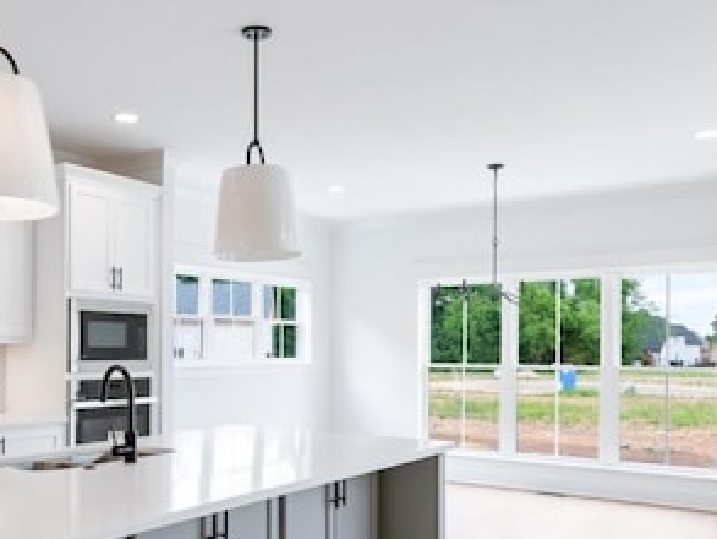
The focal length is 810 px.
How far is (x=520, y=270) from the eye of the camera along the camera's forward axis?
7.59 meters

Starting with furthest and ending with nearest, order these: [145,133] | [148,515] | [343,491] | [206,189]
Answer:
[206,189]
[145,133]
[343,491]
[148,515]

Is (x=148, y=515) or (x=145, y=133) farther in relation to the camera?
(x=145, y=133)

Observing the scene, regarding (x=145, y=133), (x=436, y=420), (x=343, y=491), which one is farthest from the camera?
(x=436, y=420)

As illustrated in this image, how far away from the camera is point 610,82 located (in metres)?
4.35

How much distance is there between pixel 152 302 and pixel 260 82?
1872 millimetres

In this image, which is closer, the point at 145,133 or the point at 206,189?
the point at 145,133

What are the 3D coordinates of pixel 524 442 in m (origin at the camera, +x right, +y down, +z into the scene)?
(1.48, 1.58, 7.55)

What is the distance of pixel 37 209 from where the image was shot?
7.63ft

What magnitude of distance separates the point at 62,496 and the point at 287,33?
2.18 metres

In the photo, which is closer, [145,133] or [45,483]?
[45,483]

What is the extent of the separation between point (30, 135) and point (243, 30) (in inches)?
60.3

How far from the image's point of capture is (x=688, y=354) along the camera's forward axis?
702cm

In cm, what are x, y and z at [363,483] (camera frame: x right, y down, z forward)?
(2, 98, 367)

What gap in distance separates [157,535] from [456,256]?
230 inches

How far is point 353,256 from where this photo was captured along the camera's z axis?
8.50 metres

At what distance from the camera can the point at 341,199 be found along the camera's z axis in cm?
726

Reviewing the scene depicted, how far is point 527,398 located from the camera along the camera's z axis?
7.59 metres

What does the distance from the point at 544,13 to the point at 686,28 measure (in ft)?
2.15

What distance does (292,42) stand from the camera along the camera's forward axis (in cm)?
364

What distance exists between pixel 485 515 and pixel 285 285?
294 centimetres

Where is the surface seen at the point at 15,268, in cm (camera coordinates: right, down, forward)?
(-206, -1, 468)

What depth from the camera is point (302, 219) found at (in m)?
8.19
